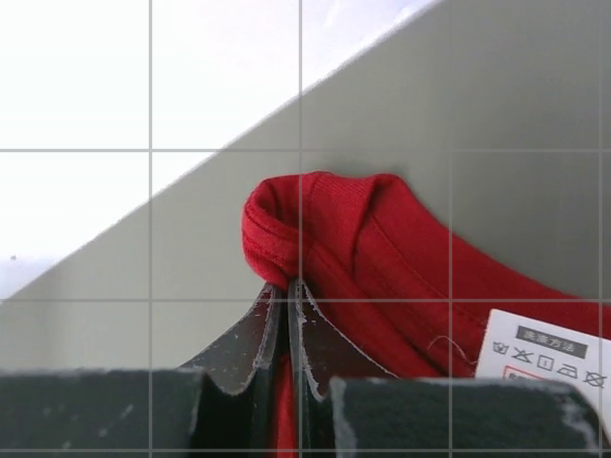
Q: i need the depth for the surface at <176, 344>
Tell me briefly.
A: It's 8.3 in away.
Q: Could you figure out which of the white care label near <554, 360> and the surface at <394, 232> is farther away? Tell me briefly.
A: Farther: the surface at <394, 232>
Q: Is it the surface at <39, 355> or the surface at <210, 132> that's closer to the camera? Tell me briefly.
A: Should be the surface at <210, 132>.
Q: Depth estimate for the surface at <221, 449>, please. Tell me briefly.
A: Approximately 1.8 in.
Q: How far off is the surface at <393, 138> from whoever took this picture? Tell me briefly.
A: I'd estimate 5.1 in.
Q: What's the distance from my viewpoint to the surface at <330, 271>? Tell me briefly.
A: 5.5 in.
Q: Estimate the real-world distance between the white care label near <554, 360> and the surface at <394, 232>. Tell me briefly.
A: Approximately 2.1 in.
